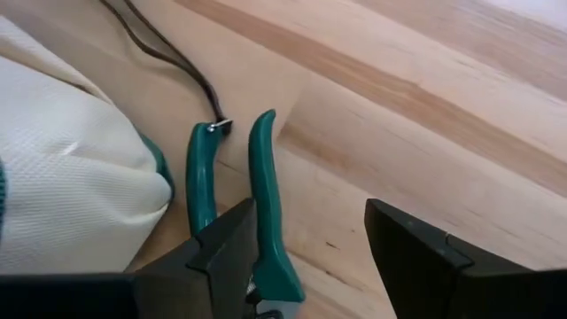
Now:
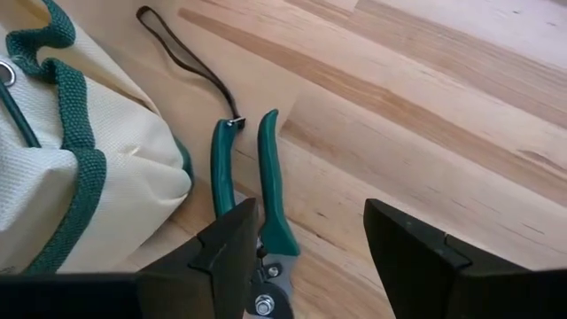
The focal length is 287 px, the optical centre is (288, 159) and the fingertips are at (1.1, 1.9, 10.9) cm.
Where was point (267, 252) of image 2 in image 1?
[261, 299]
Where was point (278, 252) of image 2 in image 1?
[276, 298]
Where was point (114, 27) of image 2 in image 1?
out of view
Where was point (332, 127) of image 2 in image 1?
[345, 132]
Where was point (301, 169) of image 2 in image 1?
[305, 188]
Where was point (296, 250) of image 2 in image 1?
[299, 294]
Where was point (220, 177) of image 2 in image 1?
[199, 197]
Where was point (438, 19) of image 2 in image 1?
out of view
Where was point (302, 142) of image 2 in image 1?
[306, 152]
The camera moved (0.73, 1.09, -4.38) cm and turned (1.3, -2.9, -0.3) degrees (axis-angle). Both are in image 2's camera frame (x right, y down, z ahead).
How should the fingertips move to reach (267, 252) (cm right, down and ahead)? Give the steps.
In image 1: (261, 299)
Lens distortion: small
Corrected for the turn = (261, 299) rotated by (-1.3, 2.9, 0.3) degrees = (275, 307)
Shift in y = 307 - 252 = 55 px
Pixels from centre = 307 - 159 = 148 px
Depth = (focal length × move down - pixels from centre × move ahead) / shift = (287 × 1.09 - 148 × (-4.38)) / 55 = (312.83 - (-648.24)) / 55 = 961.07 / 55 = 17.5 cm
Right of the camera = (x - centre x) × depth / focal length = (267 - 288) × 17.5 / 287 = -1.3 cm
Down from the camera = (y - centre y) × depth / focal length = (252 - 159) × 17.5 / 287 = 5.7 cm
Offset = (right, down, depth) - fingertips = (-1.3, 5.7, 17.5) - (1.1, 1.9, 10.9) = (-2.4, 3.8, 6.6) cm
Between the fingers? no
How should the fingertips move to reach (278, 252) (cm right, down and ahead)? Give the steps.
In image 1: (276, 298)
Lens distortion: small
Corrected for the turn = (276, 298) rotated by (-1.3, 2.9, 0.3) degrees = (290, 306)
Shift in y = 306 - 252 = 54 px
Pixels from centre = 306 - 159 = 147 px
Depth = (focal length × move down - pixels from centre × move ahead) / shift = (287 × 1.09 - 147 × (-4.38)) / 54 = (312.83 - (-643.86)) / 54 = 956.69 / 54 = 17.7 cm
Right of the camera = (x - centre x) × depth / focal length = (278 - 288) × 17.7 / 287 = -0.6 cm
Down from the camera = (y - centre y) × depth / focal length = (252 - 159) × 17.7 / 287 = 5.7 cm
Offset = (right, down, depth) - fingertips = (-0.6, 5.7, 17.7) - (1.1, 1.9, 10.9) = (-1.7, 3.8, 6.8) cm
Between the fingers? no
